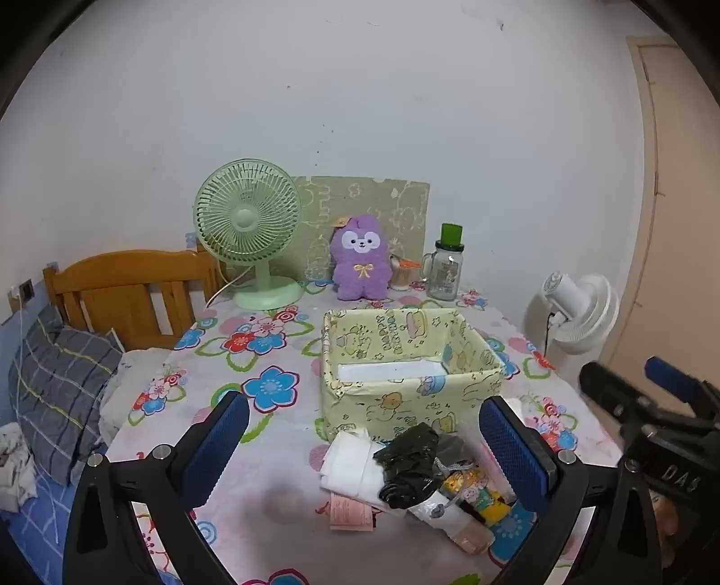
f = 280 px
Prompt: x, y, z in cm of the green desk fan relative to the camera (x forward, y left, z up)?
Response: (44.5, 21.1, 18.9)

Prompt: position of the purple plush toy wrt camera, x forward, y left, z up, units cm?
Response: (63.5, 0.9, 15.4)

